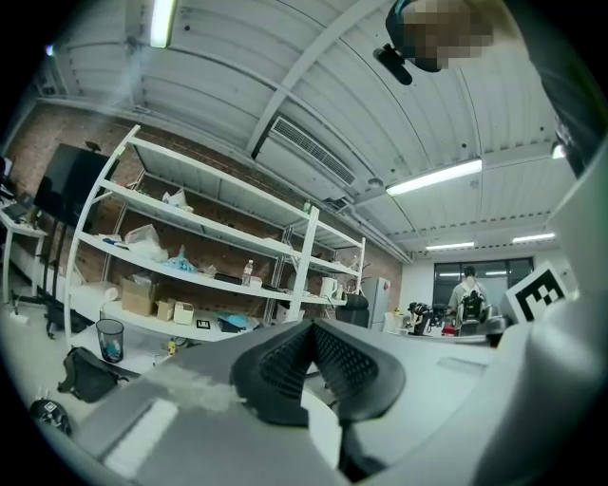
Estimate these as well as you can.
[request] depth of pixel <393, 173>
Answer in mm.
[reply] The camera is 1680 millimetres from pixel <393, 173>.
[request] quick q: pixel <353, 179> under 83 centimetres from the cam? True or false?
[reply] false
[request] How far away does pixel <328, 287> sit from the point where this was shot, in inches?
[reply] The camera is 65 inches from pixel <328, 287>.
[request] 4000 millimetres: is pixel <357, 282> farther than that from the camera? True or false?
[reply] false
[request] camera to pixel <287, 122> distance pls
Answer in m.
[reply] It's 1.18 metres away.
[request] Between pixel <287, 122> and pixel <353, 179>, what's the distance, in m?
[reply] My estimate is 1.07 metres.
